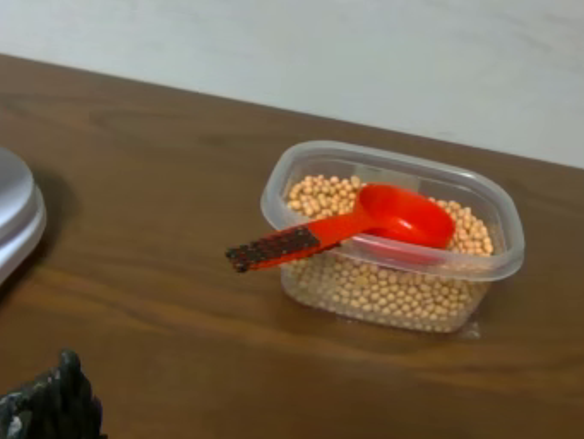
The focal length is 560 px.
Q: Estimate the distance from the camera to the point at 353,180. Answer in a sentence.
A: Relative to the camera, the point at 353,180 sits at a depth of 389mm.
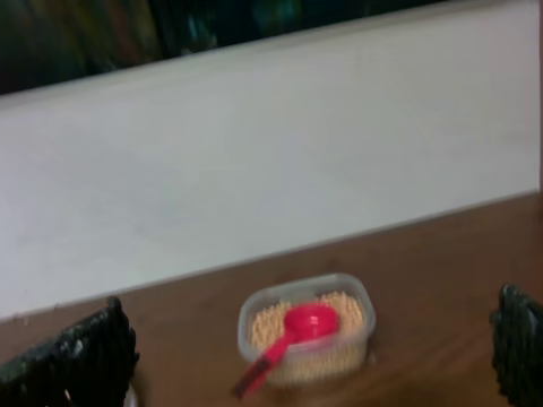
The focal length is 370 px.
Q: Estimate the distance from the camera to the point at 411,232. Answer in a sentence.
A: Relative to the camera, the point at 411,232 sits at a depth of 668mm.
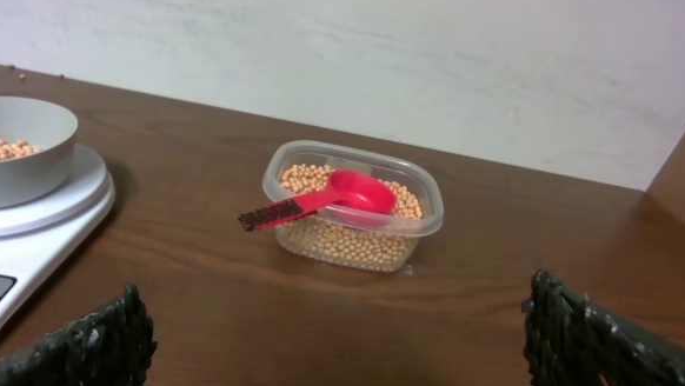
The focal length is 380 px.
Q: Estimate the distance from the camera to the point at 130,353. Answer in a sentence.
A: Relative to the camera, the point at 130,353 sits at a depth of 87mm.
